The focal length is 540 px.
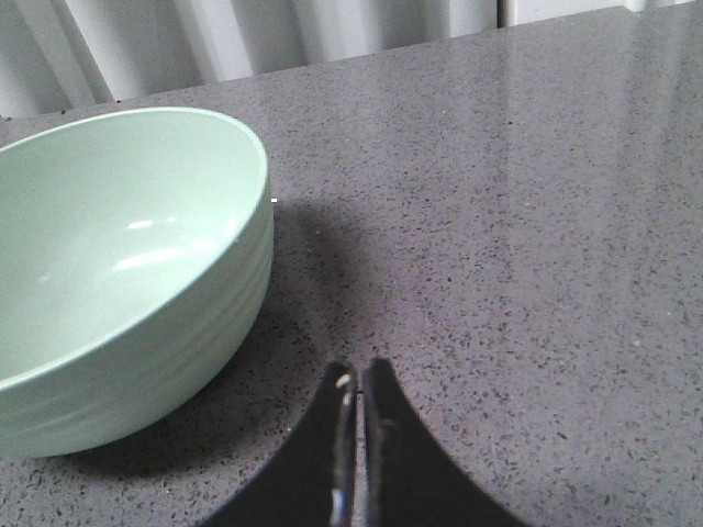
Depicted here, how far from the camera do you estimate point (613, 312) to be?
26.8 cm

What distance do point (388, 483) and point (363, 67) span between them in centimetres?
52.8

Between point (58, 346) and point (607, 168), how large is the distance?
346 millimetres

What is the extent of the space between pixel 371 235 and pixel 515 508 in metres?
0.183

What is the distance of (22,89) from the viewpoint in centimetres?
59.2

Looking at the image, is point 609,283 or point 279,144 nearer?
point 609,283

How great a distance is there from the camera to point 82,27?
1.780 feet

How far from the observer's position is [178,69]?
58.8 centimetres

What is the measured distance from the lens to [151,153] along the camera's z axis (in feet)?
1.042

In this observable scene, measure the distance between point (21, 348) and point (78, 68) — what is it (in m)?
0.404

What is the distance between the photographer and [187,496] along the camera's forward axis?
0.761 ft

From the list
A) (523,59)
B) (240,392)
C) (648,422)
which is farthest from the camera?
(523,59)

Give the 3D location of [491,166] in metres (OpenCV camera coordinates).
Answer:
(0.096, -0.061, 0.380)

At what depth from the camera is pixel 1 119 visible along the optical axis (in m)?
0.595

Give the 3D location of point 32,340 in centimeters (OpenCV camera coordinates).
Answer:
(-17.0, 4.7, 28.6)

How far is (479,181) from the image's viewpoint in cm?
36.9

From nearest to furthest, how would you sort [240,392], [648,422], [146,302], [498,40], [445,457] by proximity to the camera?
1. [445,457]
2. [648,422]
3. [240,392]
4. [146,302]
5. [498,40]

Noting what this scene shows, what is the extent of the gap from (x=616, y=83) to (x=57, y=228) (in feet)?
1.377

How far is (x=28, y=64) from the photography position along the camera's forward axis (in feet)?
1.885

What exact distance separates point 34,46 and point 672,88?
60.2 cm

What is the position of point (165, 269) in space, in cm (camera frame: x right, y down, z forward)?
(-11.5, 1.0, 32.6)

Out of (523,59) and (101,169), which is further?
(523,59)

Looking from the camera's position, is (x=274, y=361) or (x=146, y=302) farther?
(x=146, y=302)
